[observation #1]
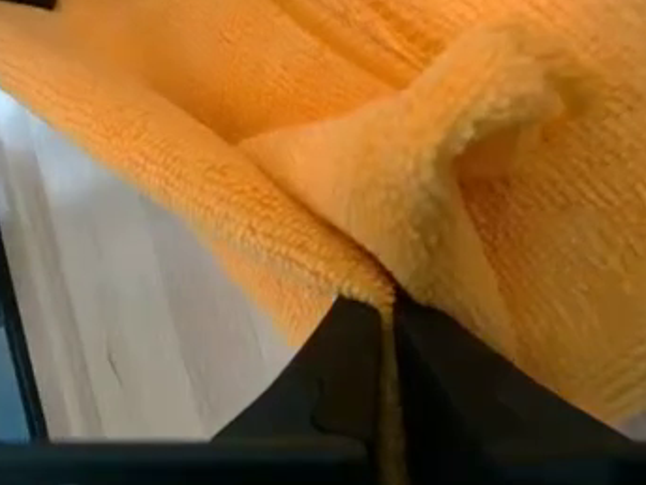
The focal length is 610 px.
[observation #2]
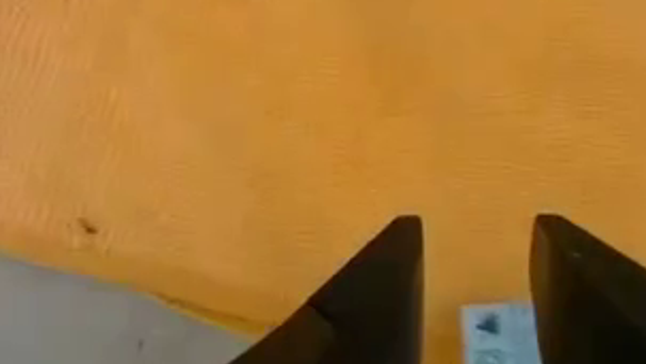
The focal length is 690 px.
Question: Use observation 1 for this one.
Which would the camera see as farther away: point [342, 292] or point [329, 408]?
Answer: point [342, 292]

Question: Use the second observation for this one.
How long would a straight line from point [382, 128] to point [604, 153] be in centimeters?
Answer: 5.3

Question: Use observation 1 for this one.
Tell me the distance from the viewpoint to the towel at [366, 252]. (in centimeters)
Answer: 10.5

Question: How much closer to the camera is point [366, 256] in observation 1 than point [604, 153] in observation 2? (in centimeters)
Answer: 5.1

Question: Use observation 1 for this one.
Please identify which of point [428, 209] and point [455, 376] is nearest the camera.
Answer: point [455, 376]

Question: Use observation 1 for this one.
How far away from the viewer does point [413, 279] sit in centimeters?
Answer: 10.0

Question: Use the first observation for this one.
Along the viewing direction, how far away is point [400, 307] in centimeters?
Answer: 9.6

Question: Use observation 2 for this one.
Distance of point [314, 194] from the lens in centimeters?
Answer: 15.6

